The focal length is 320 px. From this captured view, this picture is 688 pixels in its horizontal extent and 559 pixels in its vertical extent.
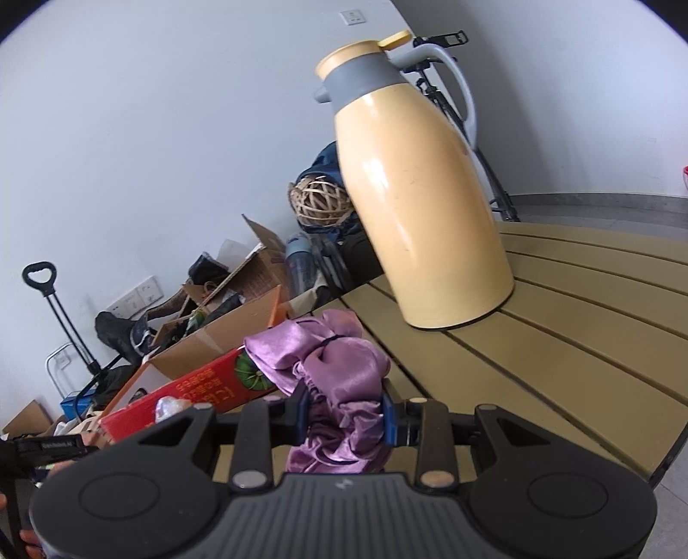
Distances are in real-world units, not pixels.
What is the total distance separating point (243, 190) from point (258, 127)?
252 millimetres

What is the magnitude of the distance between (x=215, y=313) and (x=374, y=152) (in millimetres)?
505

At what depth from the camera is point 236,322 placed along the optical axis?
22.83 inches

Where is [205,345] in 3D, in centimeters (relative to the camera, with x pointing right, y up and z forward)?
(-27.5, -7.0, 58.2)

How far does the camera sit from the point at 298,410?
10.2 cm

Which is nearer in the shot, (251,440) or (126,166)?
(251,440)

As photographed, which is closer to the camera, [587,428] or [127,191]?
[587,428]

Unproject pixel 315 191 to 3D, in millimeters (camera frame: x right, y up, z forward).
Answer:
(-95, 373, 951)

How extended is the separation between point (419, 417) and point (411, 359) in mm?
216

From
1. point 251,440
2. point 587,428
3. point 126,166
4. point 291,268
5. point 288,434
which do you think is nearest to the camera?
point 251,440

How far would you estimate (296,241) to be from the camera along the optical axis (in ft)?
2.552

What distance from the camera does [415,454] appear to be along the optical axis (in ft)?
0.600

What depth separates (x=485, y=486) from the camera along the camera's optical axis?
0.168 ft

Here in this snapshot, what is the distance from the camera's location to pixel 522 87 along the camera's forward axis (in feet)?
5.286

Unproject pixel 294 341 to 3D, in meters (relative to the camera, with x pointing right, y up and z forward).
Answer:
(-0.024, -0.014, 0.146)

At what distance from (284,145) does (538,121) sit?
6.270 feet

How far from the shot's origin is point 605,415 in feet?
0.459

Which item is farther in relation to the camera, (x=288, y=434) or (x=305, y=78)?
(x=305, y=78)

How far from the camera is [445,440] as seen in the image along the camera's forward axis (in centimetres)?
7.2

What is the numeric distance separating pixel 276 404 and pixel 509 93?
8.662ft

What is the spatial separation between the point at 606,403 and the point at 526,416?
58mm

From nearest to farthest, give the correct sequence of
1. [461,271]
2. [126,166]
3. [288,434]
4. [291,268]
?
[288,434], [461,271], [291,268], [126,166]

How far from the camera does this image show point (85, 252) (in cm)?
94.6
